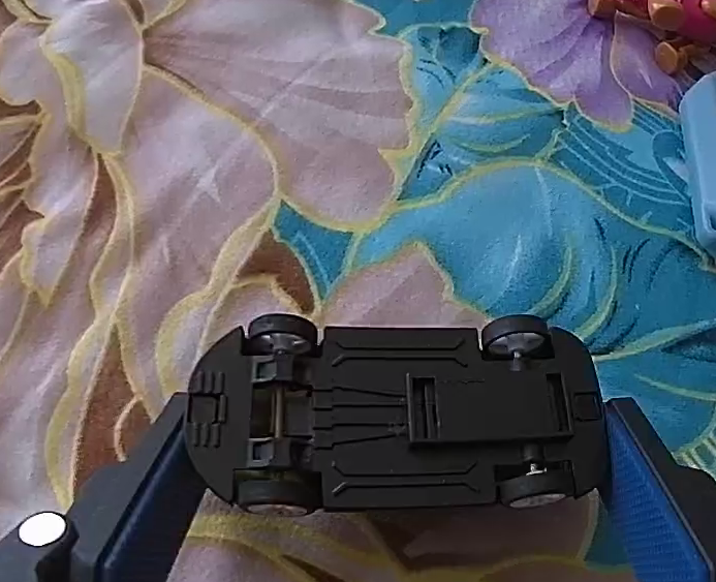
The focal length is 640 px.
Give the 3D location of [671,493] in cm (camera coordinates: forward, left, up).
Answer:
(8.2, -4.5, -3.1)

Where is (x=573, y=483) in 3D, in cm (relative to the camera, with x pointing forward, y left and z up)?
(10.1, -3.6, -3.3)

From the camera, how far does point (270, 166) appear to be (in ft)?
0.534

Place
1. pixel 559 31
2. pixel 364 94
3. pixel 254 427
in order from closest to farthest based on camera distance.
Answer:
1. pixel 254 427
2. pixel 364 94
3. pixel 559 31

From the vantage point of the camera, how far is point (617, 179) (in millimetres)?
169

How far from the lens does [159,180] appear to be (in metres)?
0.160

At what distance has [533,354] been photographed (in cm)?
11.3

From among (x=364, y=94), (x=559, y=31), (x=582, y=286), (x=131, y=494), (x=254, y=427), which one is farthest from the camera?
(x=559, y=31)

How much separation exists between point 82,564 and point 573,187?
150 mm

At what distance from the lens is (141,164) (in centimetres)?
16.2

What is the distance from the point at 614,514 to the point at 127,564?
0.079 m

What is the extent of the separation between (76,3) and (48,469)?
6.01 inches

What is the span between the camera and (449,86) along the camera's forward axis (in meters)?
0.181

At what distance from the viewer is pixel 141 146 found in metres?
0.165

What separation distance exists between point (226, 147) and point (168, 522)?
10.5 cm

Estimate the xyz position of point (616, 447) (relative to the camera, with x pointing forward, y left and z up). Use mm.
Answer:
(101, -44, -28)

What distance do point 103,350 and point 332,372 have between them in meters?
0.063

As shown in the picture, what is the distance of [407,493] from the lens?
0.100 m

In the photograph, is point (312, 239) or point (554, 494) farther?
point (312, 239)

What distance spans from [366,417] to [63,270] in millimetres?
91

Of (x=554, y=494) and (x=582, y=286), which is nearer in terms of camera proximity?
(x=554, y=494)

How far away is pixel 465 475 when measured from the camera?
10.2 cm

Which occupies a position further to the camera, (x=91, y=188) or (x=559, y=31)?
(x=559, y=31)
